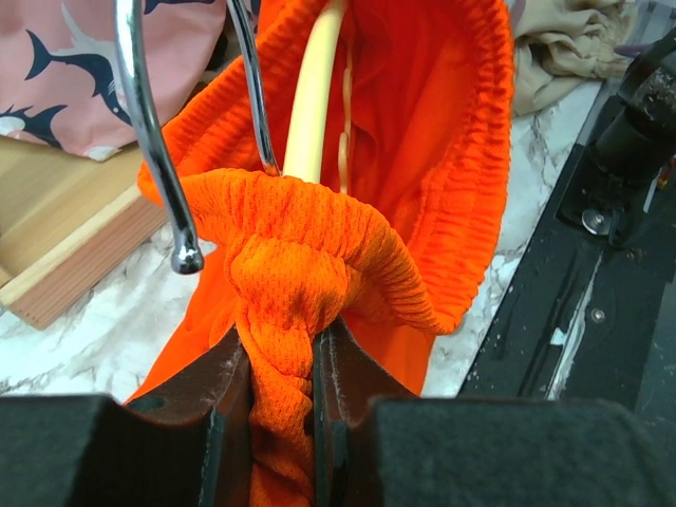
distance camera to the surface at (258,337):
10.6 cm
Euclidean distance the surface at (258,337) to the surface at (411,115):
13.1 cm
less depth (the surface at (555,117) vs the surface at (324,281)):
The surface at (324,281)
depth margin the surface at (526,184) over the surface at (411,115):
27.2 cm
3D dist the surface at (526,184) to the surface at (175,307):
35.8 cm
